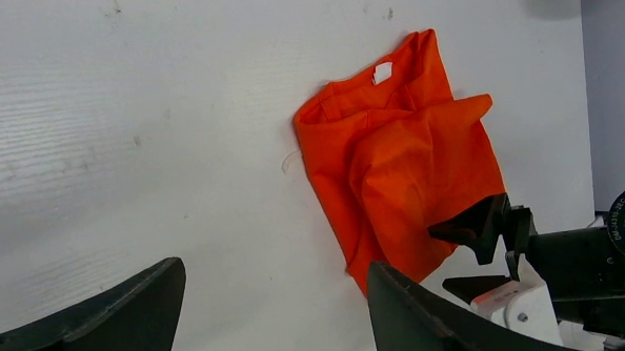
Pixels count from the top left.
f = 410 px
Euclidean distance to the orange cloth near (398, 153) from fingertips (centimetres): 26.8
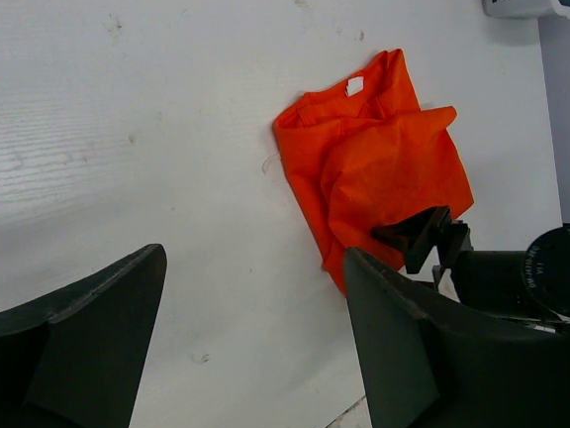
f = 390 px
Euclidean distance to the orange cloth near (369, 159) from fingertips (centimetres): 27.7
